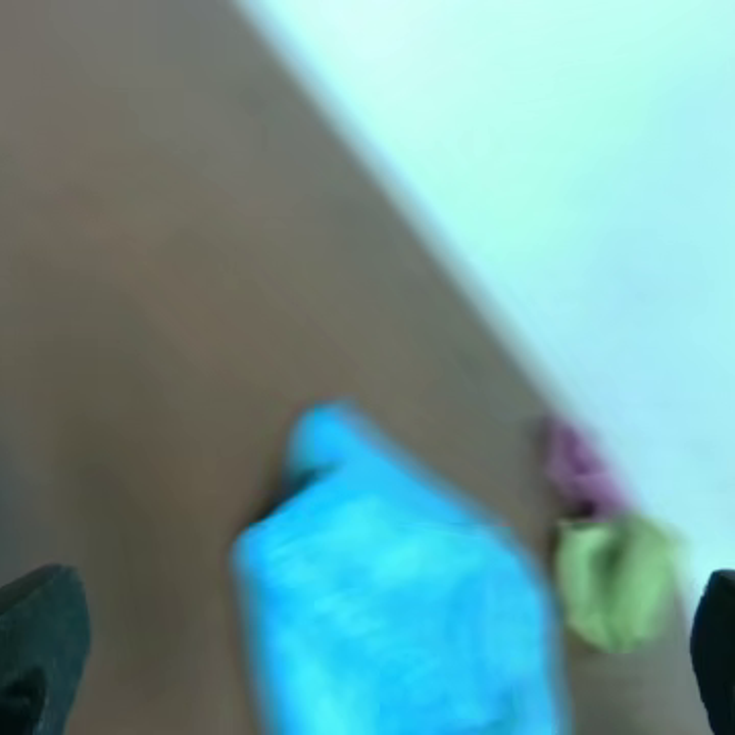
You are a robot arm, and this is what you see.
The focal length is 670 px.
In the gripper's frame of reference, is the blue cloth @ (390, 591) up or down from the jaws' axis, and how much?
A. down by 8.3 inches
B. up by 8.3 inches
A.
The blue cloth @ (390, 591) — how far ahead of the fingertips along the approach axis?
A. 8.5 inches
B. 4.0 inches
A.
